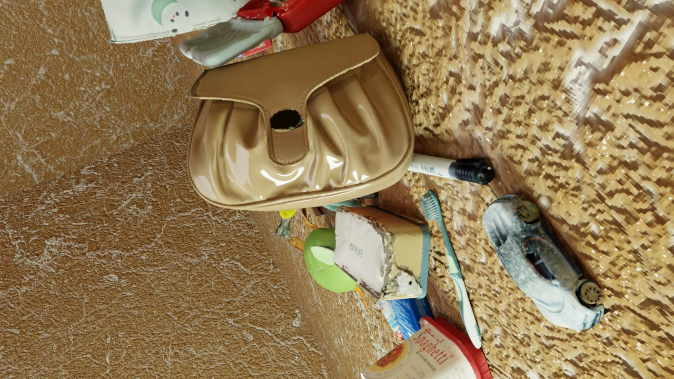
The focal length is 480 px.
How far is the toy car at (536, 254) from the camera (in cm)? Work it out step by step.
Opposite edges: (493, 200), (591, 327)
Physical size ≈ 11.2 cm
Size in pixels = √((591 - 493)² + (327 - 200)²) = 160 px
Distance from the camera = focal length × physical size / size in pixels = 480 × 11.2 / 160 = 33.6 cm
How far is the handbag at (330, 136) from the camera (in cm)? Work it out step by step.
Opposite edges: (191, 131), (414, 131)
Physical size ≈ 20.0 cm
Size in pixels = 414 - 191 = 223 px
Distance from the camera = focal length × physical size / size in pixels = 480 × 20.0 / 223 = 43.0 cm
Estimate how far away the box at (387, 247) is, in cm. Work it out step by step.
Opposite edges: (333, 253), (428, 253)
Physical size ≈ 11.7 cm
Size in pixels = 428 - 333 = 95 px
Distance from the camera = focal length × physical size / size in pixels = 480 × 11.7 / 95 = 59.1 cm
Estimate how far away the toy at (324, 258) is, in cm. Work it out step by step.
Opposite edges: (303, 209), (367, 308)
Physical size ≈ 21.1 cm
Size in pixels = √((367 - 303)² + (308 - 209)²) = 118 px
Distance from the camera = focal length × physical size / size in pixels = 480 × 21.1 / 118 = 85.8 cm
